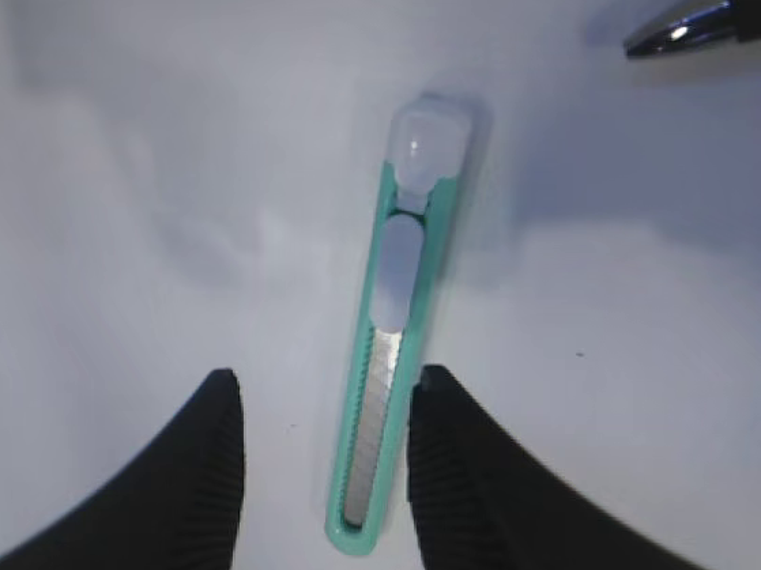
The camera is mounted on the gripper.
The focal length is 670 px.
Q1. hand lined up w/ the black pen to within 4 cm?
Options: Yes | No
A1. No

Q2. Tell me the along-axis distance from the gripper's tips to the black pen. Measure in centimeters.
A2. 1.1 cm.

